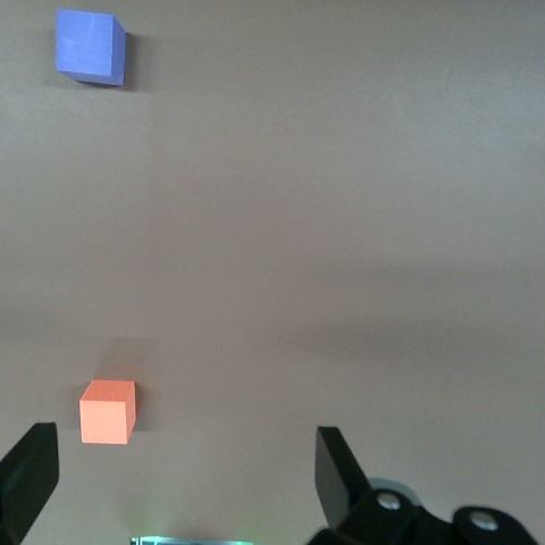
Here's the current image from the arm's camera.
If this photo were rotated 90 degrees counterclockwise, would the block at (107, 400) end up nearer the top or bottom?
bottom
Which of the small light sky-blue matte cube at (89, 39) or the block at (107, 400) sits with a smaller gap to the image's lower border?
the block
A curtain is lowered over the photo from its top edge. Which of the small light sky-blue matte cube at (89, 39) or the block at (107, 400) gets covered first?
the small light sky-blue matte cube
Which side of the block at (107, 400) would you tap to send it away from the middle of the picture, left or right?
right
Compared with the left side of the image, does the right side show less or more of the small light sky-blue matte cube at (89, 39)?
less
